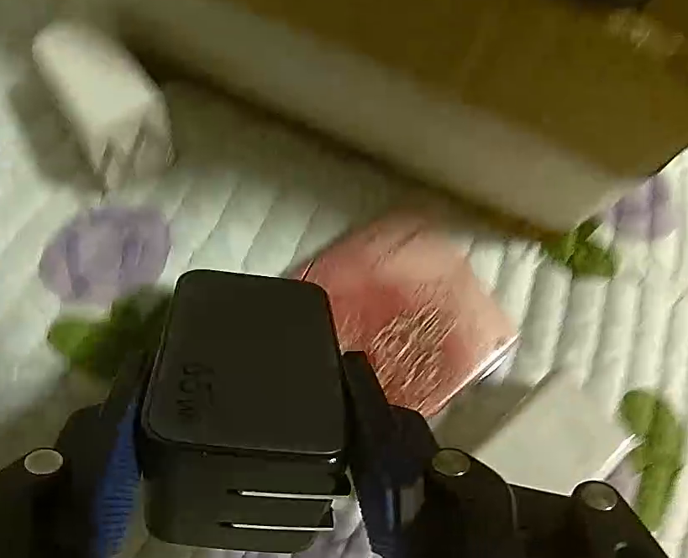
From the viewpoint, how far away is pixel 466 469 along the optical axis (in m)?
0.083

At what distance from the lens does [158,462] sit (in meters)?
0.091

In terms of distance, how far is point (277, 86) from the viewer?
6.30 inches

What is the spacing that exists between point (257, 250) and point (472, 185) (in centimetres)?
7.7

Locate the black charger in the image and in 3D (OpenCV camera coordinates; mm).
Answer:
(249, 388), at (-18, 22, 101)

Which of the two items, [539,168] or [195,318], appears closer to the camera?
[195,318]

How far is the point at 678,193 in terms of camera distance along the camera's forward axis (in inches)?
7.69

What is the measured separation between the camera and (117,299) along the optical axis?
0.153m

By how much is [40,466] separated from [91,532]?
16 millimetres

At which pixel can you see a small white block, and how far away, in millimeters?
[561,424], 146 millimeters

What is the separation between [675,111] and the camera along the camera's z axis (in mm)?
104

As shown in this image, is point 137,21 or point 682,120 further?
point 137,21

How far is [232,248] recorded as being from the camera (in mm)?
174

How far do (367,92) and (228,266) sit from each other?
73mm

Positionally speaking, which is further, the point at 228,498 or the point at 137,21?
the point at 137,21

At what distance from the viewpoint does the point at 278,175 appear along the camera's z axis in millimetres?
188

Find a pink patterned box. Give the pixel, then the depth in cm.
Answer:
(416, 317), 17.2 cm

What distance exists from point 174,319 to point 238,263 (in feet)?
0.201

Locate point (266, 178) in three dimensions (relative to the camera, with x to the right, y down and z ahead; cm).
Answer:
(-2.8, -3.7, 18.6)

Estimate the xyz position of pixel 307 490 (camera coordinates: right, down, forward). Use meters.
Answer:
(-0.006, 0.043, 0.099)
